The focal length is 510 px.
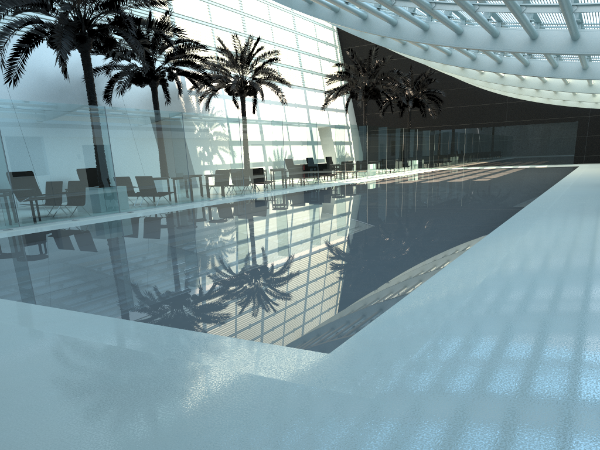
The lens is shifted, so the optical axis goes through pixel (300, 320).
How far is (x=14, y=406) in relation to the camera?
9.19 ft

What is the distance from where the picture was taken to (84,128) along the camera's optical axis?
12.5 metres

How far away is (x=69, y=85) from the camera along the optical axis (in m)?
19.4

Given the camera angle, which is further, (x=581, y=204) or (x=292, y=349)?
(x=581, y=204)

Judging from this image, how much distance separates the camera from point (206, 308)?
15.3 feet

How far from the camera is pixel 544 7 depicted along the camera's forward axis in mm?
10379

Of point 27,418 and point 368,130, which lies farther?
point 368,130

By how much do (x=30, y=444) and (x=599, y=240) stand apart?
713 centimetres

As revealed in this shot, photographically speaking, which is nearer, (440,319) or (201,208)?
(440,319)

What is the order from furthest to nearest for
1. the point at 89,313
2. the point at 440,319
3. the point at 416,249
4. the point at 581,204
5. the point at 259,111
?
the point at 259,111, the point at 581,204, the point at 416,249, the point at 89,313, the point at 440,319

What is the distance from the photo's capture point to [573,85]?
22914 millimetres

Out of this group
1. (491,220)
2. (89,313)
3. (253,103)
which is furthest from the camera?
(253,103)

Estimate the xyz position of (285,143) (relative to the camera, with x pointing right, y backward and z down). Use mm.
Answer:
(-570, -20266, -7014)

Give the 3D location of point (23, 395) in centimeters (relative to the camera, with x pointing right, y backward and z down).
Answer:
(-158, -293, 43)

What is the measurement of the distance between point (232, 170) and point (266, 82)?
9595 mm

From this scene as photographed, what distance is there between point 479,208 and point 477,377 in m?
9.65

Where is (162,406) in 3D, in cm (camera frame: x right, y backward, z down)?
(-73, -273, 46)

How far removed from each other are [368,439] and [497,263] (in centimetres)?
417

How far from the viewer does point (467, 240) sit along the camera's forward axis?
7563mm

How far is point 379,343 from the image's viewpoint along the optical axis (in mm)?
3578

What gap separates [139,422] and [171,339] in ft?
4.38

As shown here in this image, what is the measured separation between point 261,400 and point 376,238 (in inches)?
230

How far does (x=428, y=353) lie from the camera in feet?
10.8
